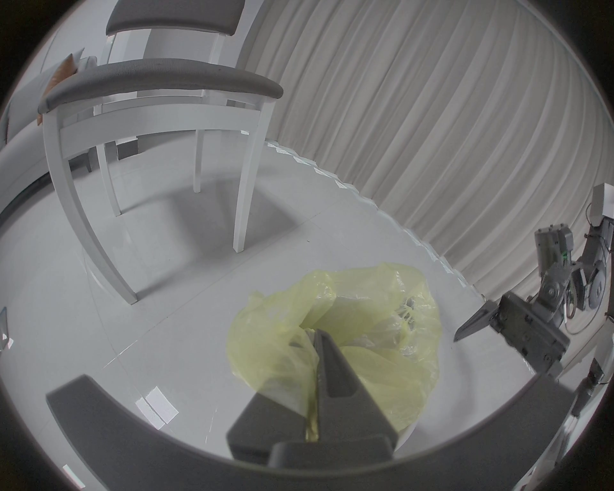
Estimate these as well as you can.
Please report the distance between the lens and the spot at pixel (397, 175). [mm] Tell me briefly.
Close to 1062 millimetres.

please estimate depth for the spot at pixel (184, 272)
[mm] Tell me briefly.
I'd say 386 millimetres.

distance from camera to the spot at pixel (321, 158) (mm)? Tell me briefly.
Estimated at 1294 millimetres.

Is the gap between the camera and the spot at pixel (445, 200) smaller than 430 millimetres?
no

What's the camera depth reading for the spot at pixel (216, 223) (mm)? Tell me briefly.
544 millimetres or so.

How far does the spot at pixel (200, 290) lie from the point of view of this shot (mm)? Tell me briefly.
I'd estimate 376 millimetres.

